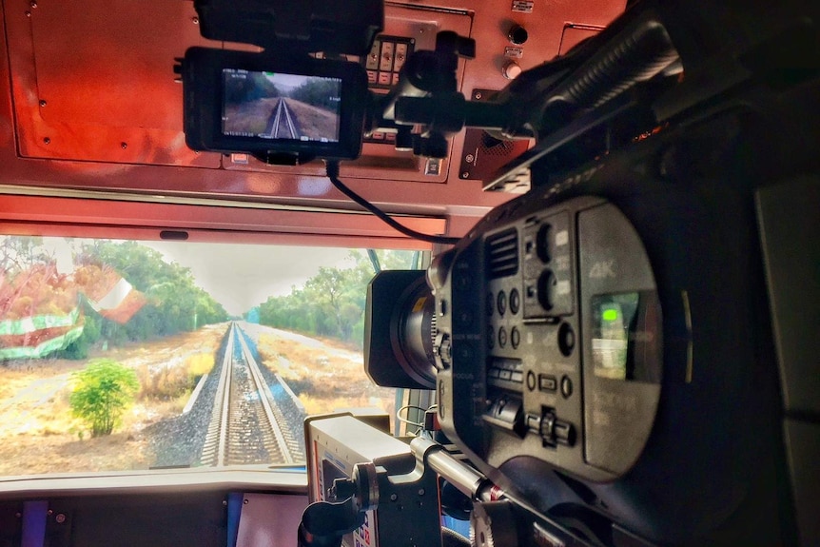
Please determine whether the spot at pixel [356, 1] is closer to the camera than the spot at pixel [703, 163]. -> No.
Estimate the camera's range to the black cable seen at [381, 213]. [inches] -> 25.8 inches.
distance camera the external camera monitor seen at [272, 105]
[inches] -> 24.2 inches.
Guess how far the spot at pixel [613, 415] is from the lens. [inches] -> 19.7 inches.
